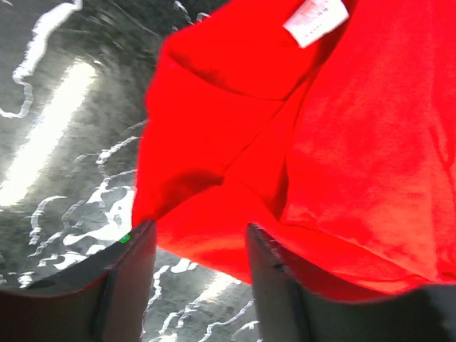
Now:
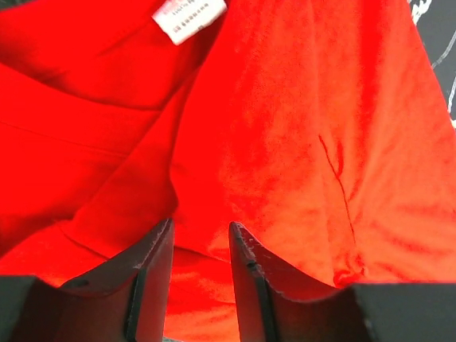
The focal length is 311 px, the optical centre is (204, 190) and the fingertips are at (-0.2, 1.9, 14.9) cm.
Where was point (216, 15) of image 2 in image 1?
[339, 23]
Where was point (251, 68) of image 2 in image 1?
[367, 64]
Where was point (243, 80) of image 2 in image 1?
[359, 75]
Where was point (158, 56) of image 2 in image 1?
[288, 57]
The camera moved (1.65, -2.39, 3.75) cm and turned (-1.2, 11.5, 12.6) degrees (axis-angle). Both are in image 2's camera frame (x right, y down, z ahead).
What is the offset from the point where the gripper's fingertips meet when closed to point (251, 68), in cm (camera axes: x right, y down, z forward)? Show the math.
In image 1: (367, 64)
Lens distortion: too large to triangulate
Estimated depth ~ 14.8 cm
Right of the camera = (x - centre x) * depth / focal length = (251 - 204) * 14.8 / 311 = 2.2 cm
Down from the camera = (y - centre y) * depth / focal length = (68 - 190) * 14.8 / 311 = -5.8 cm
Offset = (right, down, depth) - fingertips = (2.2, -5.8, 14.8) - (-0.2, 1.9, 14.9) = (2.4, -7.7, -0.1) cm
Between the fingers? no
